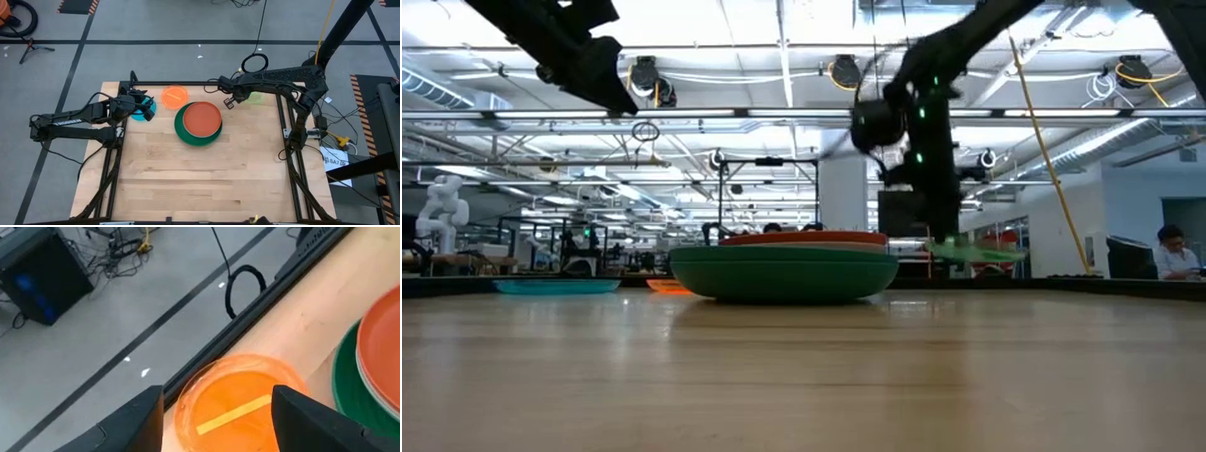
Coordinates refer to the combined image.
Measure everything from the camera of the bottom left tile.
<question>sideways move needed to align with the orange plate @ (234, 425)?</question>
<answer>Looks like 4 centimetres right.</answer>
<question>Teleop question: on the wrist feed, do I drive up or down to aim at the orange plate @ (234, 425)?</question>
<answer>Nudge it down.</answer>
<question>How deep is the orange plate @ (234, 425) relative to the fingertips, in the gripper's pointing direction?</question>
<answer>21 centimetres forward.</answer>
